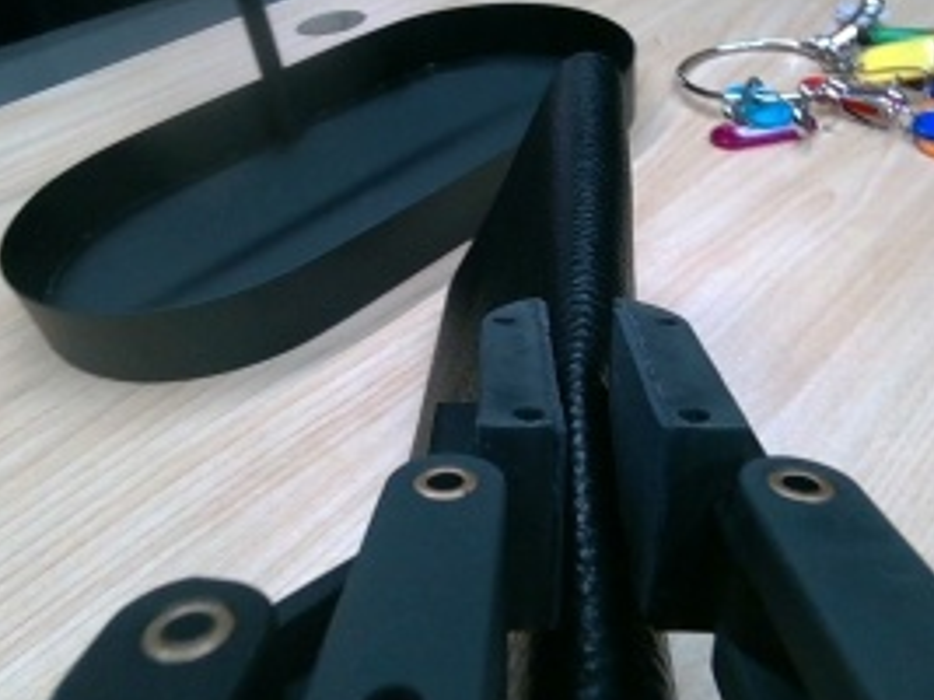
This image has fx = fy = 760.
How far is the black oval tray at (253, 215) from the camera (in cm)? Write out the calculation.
Actual size ≈ 27.9 cm
Edges: (36, 321), (632, 50)
Size in the image = sqrt((632 - 36)^2 + (321 - 50)^2) = 655 px
Depth = focal length * actual size / size in the image = 760 * 27.9 / 655 = 32.4 cm
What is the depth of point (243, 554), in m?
0.202
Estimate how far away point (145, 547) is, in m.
0.208
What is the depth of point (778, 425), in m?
0.215
